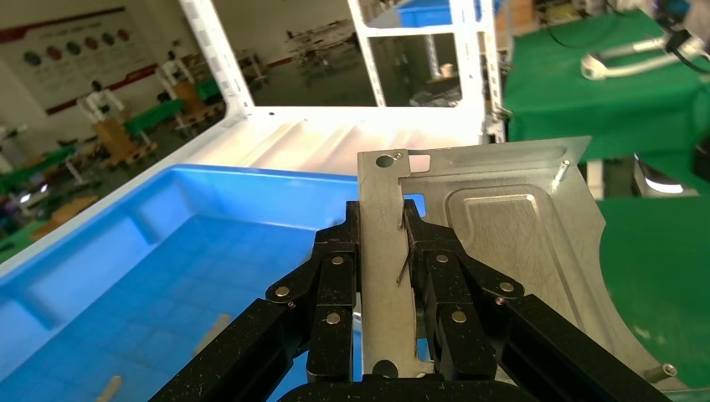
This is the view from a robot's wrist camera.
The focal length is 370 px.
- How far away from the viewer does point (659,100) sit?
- 1041 millimetres.
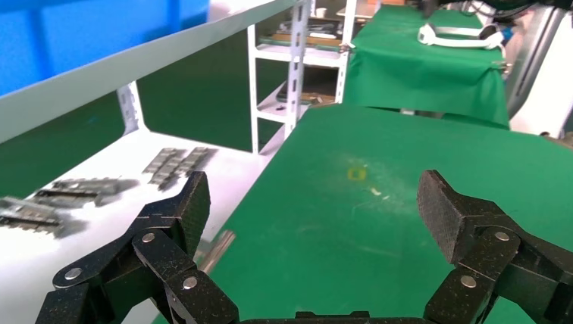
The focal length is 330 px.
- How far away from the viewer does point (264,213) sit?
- 484 millimetres.
